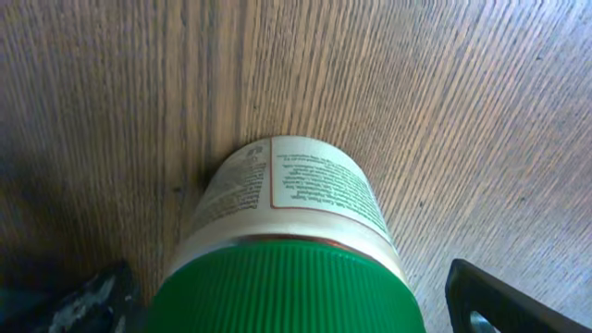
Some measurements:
**Question:** Depth estimate for the jar at x=296, y=199, please. Answer in m. Number only.
**Answer:** 0.073

**Question:** Could you tell me how far to the left or right the jar at x=296, y=199 is from the fingers in m? Number only. Use signs: + is right.
**Answer:** 0.001

